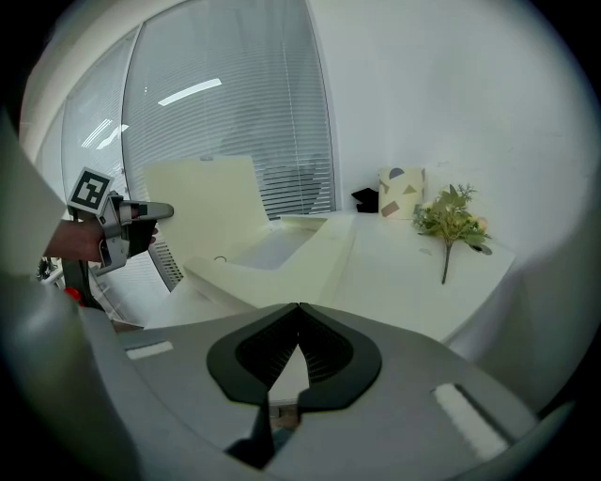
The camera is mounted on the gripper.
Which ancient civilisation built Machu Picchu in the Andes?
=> Machu Picchu was built by the Inca civilisation.
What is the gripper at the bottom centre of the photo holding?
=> Nothing
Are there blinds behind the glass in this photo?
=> Yes, there are horizontal blinds behind the glass.
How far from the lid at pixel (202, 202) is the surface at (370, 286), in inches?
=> 14.1 inches
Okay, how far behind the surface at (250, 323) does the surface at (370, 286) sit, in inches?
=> 5.0 inches
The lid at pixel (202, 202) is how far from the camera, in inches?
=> 10.3 inches
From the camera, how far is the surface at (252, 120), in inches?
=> 19.3 inches
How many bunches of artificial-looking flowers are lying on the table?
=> There is one bunch of flowers on the table.
